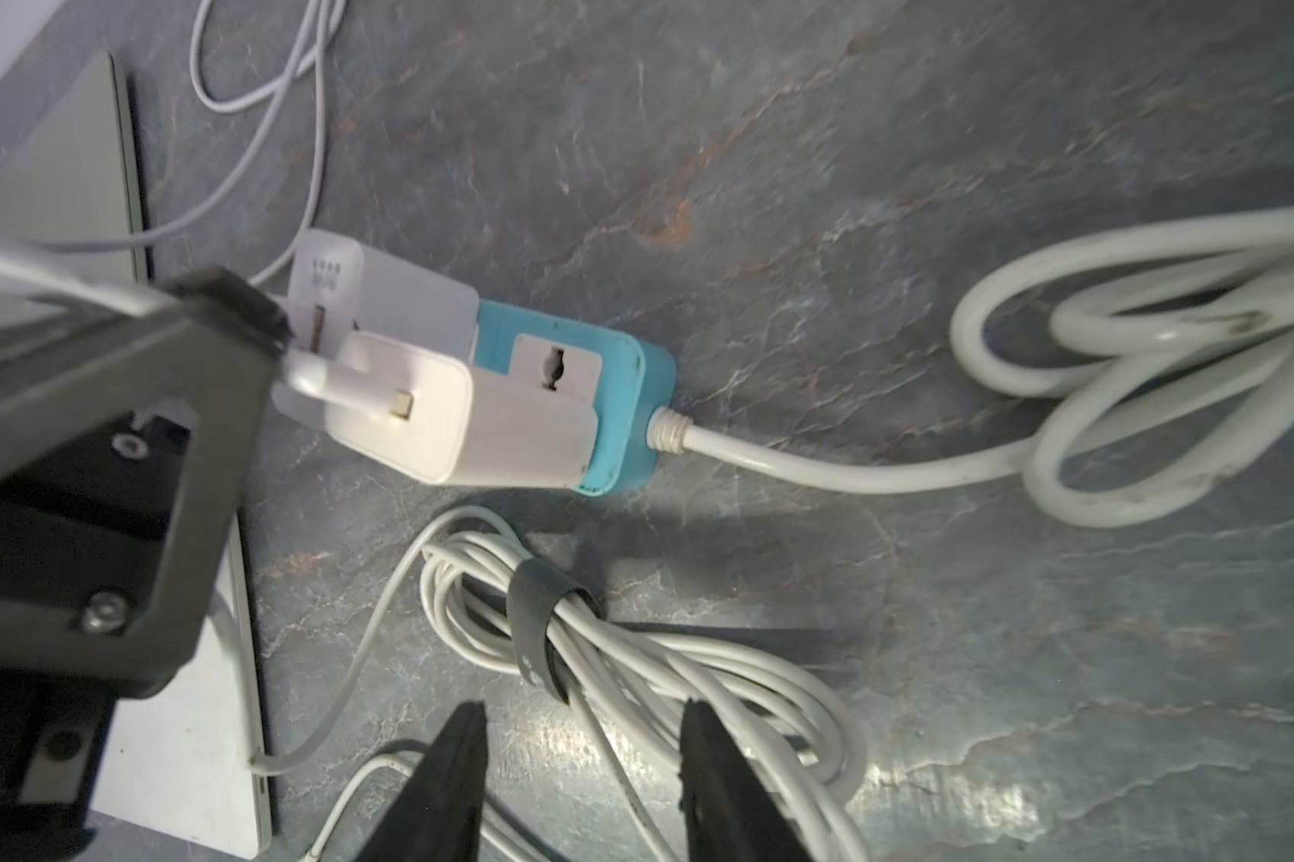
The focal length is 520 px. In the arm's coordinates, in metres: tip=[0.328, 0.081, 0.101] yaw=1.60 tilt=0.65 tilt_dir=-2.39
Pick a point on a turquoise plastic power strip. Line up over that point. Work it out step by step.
Turquoise plastic power strip: at (637, 371)
Going straight down, the gripper lands at: (698, 604)
Gap right in the picture: about -0.010 m
Gap up in the picture: about 0.071 m
Picture right, in the arm's axes = (cos(yaw), sin(yaw)) = (cos(1.60), sin(1.60)) = (-0.029, 1.000)
Picture up, in the arm's axes = (-sin(yaw), cos(yaw)) = (-1.000, -0.029)
Move = gap right * picture right + gap up * picture up = -0.010 * (-0.029, 1.000) + 0.071 * (-1.000, -0.029) = (-0.071, -0.012) m
Target = tip + move = (0.328, 0.081) + (-0.071, -0.012) = (0.257, 0.069) m
Distance to move = sqrt((-0.071)^2 + (-0.012)^2) = 0.072 m
Lined up already (within 0.02 m)? 0.072 >= 0.02, so no
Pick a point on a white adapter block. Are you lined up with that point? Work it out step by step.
White adapter block: at (490, 431)
Going straight down, the gripper lands at: (698, 604)
Gap right in the picture: about -0.028 m
Gap up in the picture: about 0.054 m
Picture right, in the arm's axes = (cos(yaw), sin(yaw)) = (cos(1.60), sin(1.60)) = (-0.029, 1.000)
Picture up, in the arm's axes = (-sin(yaw), cos(yaw)) = (-1.000, -0.029)
Move = gap right * picture right + gap up * picture up = -0.028 * (-0.029, 1.000) + 0.054 * (-1.000, -0.029) = (-0.053, -0.030) m
Target = tip + move = (0.328, 0.081) + (-0.053, -0.030) = (0.275, 0.051) m
Distance to move = sqrt((-0.053)^2 + (-0.030)^2) = 0.061 m
Lined up (within 0.02 m)? 0.061 >= 0.02, so no
